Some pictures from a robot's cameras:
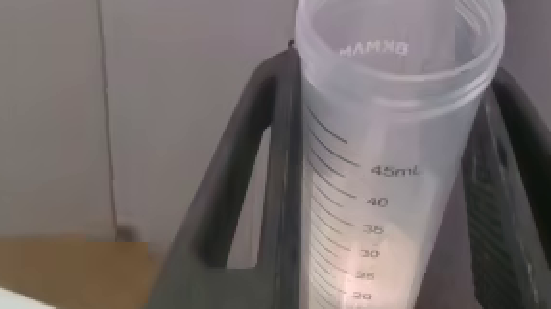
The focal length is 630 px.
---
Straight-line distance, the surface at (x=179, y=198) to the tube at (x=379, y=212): 1.33 metres.
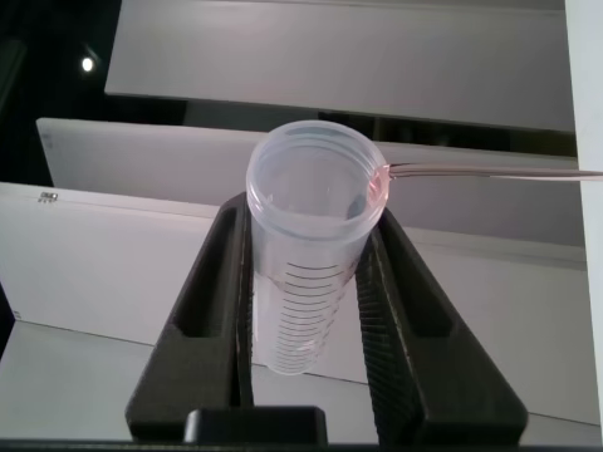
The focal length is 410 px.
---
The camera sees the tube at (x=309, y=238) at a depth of 0.10 metres.
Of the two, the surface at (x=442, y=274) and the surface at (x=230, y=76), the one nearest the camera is the surface at (x=442, y=274).
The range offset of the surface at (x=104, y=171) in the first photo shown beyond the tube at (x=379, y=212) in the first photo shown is 1.35 metres.
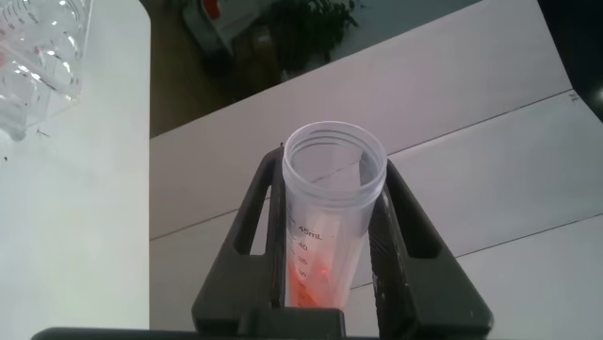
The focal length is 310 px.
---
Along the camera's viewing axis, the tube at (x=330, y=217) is 0.10 metres out.
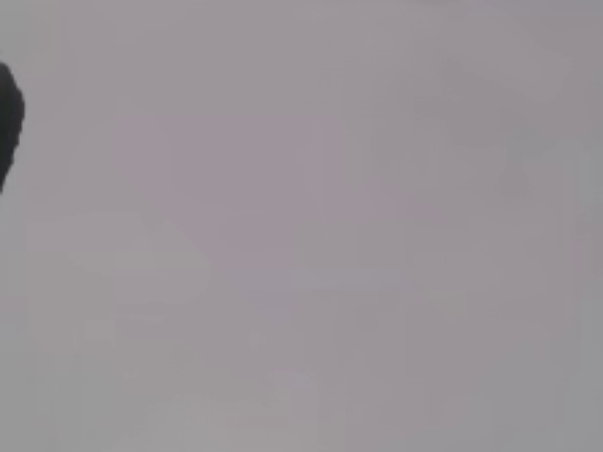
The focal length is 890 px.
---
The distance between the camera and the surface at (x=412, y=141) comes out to 0.38 metres.
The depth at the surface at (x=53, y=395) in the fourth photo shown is 0.29 metres.
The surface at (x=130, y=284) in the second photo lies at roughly 0.96 metres from the camera.
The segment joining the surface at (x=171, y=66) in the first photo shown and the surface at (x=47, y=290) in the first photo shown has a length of 0.59 metres.
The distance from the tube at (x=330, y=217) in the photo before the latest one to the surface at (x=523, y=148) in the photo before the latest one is 1.17 metres.
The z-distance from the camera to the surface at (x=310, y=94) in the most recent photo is 0.40 metres.
